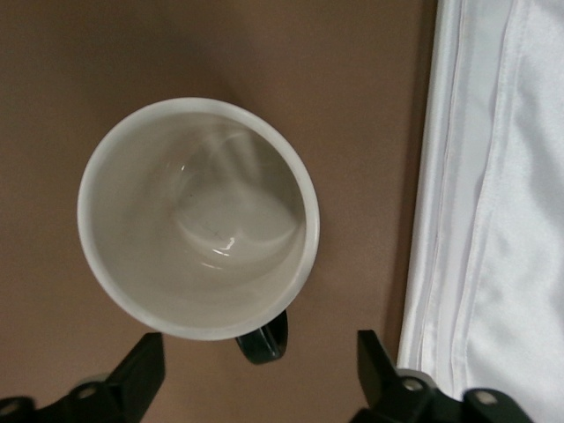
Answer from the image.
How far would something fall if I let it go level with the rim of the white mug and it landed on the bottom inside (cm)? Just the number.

7.7

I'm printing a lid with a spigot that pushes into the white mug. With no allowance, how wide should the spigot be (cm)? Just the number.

8.5

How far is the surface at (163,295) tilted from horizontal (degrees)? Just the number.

86

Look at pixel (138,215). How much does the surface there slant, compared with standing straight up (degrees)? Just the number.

2

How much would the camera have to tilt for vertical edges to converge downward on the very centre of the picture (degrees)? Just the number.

10

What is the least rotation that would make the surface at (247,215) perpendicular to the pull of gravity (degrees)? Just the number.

1

